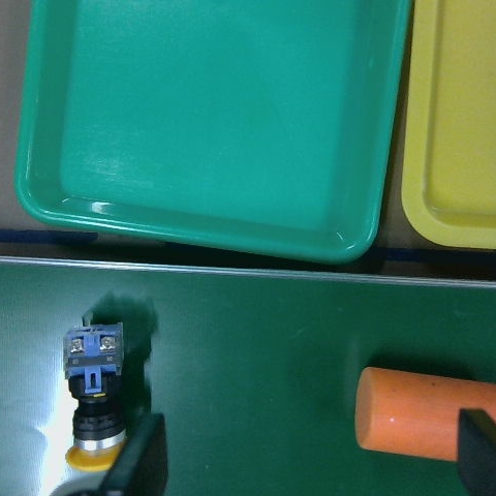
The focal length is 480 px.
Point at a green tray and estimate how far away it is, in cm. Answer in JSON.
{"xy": [221, 124], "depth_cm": 34.7}
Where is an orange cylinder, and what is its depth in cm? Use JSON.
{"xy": [407, 410], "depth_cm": 26.1}
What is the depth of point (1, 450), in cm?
29.4
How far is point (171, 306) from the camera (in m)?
0.291
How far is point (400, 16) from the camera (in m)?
0.318
